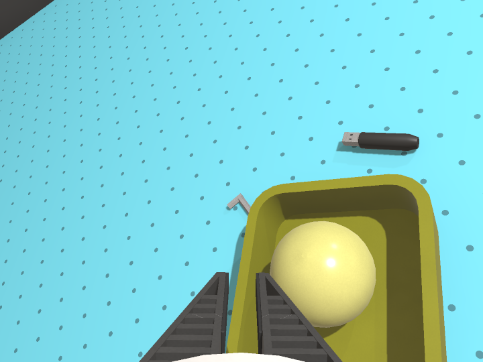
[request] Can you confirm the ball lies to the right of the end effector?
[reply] yes
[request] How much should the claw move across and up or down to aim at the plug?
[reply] 9.3 cm to the right, 2.3 cm up
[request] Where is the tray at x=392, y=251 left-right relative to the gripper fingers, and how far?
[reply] 8.9 cm to the right
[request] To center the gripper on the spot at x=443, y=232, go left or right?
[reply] right
